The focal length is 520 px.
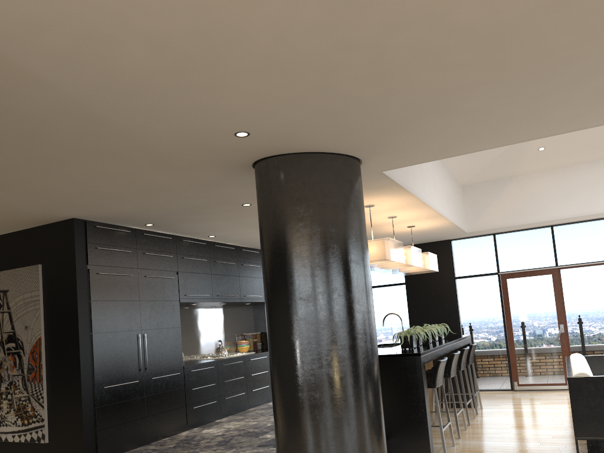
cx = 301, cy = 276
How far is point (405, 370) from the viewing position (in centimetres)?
515

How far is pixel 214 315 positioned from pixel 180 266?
6.16ft

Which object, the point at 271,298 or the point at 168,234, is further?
the point at 168,234

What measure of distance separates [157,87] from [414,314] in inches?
304

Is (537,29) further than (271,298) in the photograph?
No

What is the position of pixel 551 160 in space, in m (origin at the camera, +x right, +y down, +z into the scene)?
(3.86, -1.79, 8.06)

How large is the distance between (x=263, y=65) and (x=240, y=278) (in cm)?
564

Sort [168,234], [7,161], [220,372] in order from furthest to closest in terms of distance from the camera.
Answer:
[220,372], [168,234], [7,161]

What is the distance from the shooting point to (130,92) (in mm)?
2737

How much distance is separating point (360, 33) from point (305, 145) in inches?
57.8

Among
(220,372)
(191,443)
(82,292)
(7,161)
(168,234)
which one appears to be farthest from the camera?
(220,372)

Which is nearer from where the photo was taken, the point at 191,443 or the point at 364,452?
the point at 364,452

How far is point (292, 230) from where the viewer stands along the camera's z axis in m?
3.89

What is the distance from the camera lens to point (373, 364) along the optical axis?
401cm

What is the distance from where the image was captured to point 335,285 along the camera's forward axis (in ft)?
12.8

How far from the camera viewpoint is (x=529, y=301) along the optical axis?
882 centimetres

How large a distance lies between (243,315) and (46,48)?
7215mm

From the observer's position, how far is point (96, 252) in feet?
18.3

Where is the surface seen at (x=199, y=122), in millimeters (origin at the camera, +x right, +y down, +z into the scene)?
(-630, -949, 3208)

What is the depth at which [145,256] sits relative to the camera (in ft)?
20.5

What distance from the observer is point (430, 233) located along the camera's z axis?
28.0 ft

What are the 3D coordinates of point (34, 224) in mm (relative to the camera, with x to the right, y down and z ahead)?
(-2857, -555, 5561)

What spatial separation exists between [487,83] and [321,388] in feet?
7.48
